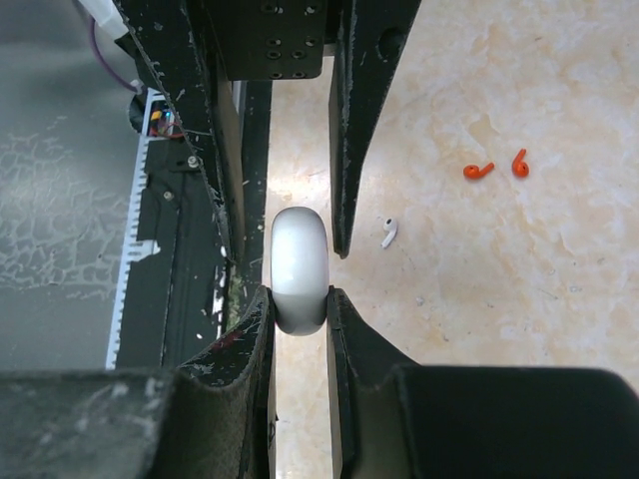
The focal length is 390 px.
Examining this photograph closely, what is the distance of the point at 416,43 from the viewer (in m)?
0.47

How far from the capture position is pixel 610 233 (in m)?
0.38

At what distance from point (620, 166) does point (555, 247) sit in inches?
4.40

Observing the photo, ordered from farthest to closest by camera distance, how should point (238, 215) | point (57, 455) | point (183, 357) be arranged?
point (183, 357) > point (238, 215) > point (57, 455)

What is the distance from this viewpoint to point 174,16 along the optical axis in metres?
0.10

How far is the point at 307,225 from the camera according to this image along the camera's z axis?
13.6 centimetres

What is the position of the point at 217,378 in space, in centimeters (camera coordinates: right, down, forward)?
(-1.8, 2.4, 7.0)

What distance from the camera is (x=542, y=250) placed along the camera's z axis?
38.3cm

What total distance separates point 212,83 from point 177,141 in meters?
0.39

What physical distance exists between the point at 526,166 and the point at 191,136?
38.0 cm

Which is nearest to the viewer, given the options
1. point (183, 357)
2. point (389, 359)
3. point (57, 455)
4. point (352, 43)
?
point (57, 455)

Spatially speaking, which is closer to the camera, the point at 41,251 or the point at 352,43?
the point at 352,43

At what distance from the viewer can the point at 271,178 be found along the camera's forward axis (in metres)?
0.45

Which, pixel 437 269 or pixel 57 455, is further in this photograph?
pixel 437 269

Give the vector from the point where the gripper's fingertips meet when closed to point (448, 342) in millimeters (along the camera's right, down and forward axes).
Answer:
(128, 76, 225)

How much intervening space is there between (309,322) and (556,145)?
397 millimetres

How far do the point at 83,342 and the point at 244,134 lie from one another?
0.30 metres

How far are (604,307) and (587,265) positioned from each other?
0.135 feet

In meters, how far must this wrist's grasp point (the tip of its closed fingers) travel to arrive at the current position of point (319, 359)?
0.26

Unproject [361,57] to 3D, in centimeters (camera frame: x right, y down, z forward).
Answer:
(1.2, -5.3, 11.1)

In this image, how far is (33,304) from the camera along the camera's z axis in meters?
0.45

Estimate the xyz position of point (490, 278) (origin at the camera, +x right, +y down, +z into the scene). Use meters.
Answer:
(0.169, 0.036, 0.384)

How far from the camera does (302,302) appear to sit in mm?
129

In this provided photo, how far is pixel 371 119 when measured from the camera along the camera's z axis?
0.12m

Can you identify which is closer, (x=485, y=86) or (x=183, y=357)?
(x=183, y=357)

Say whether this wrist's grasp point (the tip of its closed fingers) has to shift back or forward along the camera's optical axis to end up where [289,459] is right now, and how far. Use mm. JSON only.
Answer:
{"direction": "forward", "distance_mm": 220}

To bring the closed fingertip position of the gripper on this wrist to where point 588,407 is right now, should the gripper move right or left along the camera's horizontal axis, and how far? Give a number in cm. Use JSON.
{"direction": "right", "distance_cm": 2.6}
